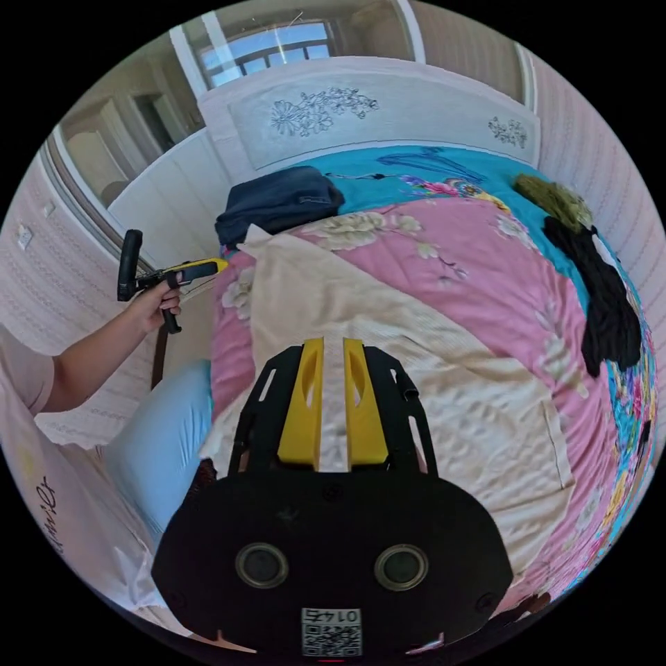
**Question:** Can you measure the spot at (336, 196) to the spot at (301, 236)?
[1] 5.4 inches
[2] 10.9 inches
**Answer:** [1] 5.4 inches

**Question:** Can you measure the spot at (365, 207) to the spot at (426, 331)?
[1] 6.5 inches
[2] 14.0 inches
**Answer:** [2] 14.0 inches

**Question:** Can you measure the spot at (479, 283) to the spot at (356, 277)?
[1] 8.3 inches
[2] 14.7 inches
**Answer:** [1] 8.3 inches

**Question:** Depth estimate for the spot at (356, 277), please.
[1] 11.8 inches
[2] 17.1 inches
[3] 8.2 inches
**Answer:** [1] 11.8 inches

**Question:** From where this photo was taken, how far away is the spot at (336, 196)?
[1] 21.4 inches
[2] 15.0 inches
[3] 7.4 inches
[4] 10.5 inches
**Answer:** [2] 15.0 inches

